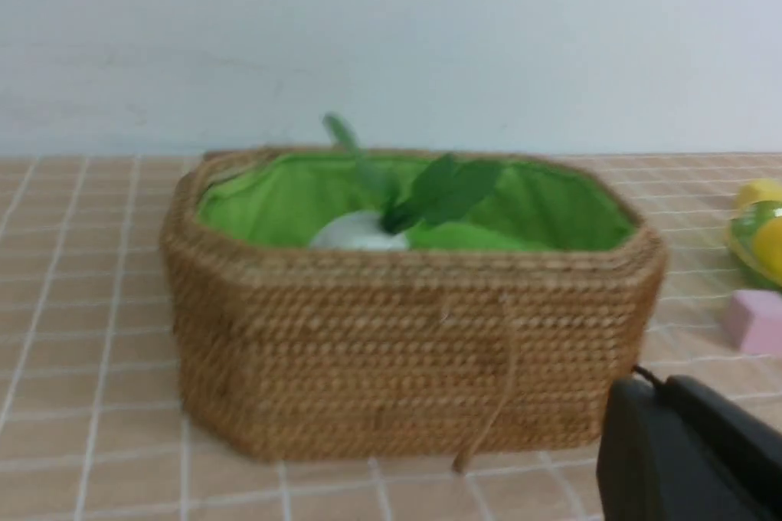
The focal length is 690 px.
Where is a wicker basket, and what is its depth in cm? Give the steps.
Position in the image: (415, 353)
Edges: (172, 292), (638, 349)
Apparent span = √((638 − 172)² + (349 − 292)²) = 469 px
True span ≈ 24.2 cm
Distance from the camera = focal length × true span ÷ apparent span = 690 × 24.2 ÷ 469 = 35.6 cm
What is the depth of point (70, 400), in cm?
38.2
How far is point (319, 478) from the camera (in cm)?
34.6
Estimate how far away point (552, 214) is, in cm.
45.3
